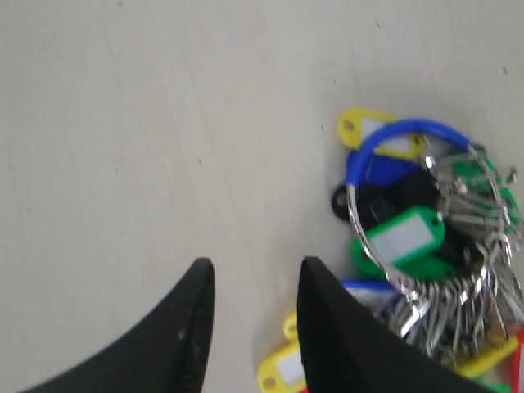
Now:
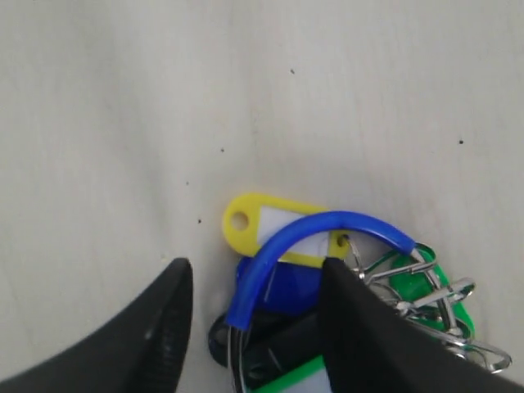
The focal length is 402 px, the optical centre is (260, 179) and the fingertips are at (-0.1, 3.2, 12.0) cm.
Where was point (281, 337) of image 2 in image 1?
[378, 200]
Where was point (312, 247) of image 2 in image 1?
[397, 143]
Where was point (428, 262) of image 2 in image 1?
[480, 155]
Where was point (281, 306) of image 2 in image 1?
[377, 180]
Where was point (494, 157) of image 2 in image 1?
out of view
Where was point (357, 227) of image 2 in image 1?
[427, 130]
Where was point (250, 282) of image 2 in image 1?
[355, 168]
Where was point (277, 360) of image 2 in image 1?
[376, 215]
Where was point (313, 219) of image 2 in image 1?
[396, 125]
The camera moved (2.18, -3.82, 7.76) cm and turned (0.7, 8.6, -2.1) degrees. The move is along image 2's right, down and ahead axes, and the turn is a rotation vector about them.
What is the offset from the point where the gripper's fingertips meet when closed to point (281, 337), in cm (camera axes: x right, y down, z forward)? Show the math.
Same point in image 1: (378, 200)
Lens distortion: small
Corrected for the turn = (378, 200) rotated by (-0.7, -8.6, 2.1) degrees = (314, 207)
Disparity in y = 207 - 337 = -130 px
Pixels from centre = 207 - 179 = 28 px
Depth = (focal length × move down - pixels from centre × move ahead) / disparity = (402 × (-3.82) - 28 × 7.76) / (-130) = (-1535.64 - 217.28) / (-130) = -1752.92 / (-130) = 13.5 cm
Right of the camera = (x - centre x) × depth / focal length = (281 - 260) × 13.5 / 402 = 0.7 cm
Down from the camera = (y - centre y) × depth / focal length = (337 - 179) × 13.5 / 402 = 5.3 cm
From the fingertips = (right, down, depth) - fingertips = (0.7, 5.3, 13.5) - (-0.1, 3.2, 12.0) = (0.8, 2.1, 1.5) cm
Between the fingers? no
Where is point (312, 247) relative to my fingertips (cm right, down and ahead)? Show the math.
Same point in image 1: (397, 143)
Lens distortion: small
Corrected for the turn = (397, 143) rotated by (-0.7, -8.6, 2.1) degrees = (333, 153)
Disparity in y = 153 - 247 = -94 px
Pixels from centre = 153 - 179 = -26 px
Depth = (focal length × move down - pixels from centre × move ahead) / disparity = (402 × (-3.82) - (-26) × 7.76) / (-94) = (-1535.64 - (-201.76)) / (-94) = -1333.88 / (-94) = 14.2 cm
Right of the camera = (x - centre x) × depth / focal length = (312 - 260) × 14.2 / 402 = 1.8 cm
Down from the camera = (y - centre y) × depth / focal length = (247 - 179) × 14.2 / 402 = 2.4 cm
From the fingertips = (right, down, depth) - fingertips = (1.8, 2.4, 14.2) - (-0.1, 3.2, 12.0) = (1.9, -0.8, 2.2) cm
Between the fingers? no
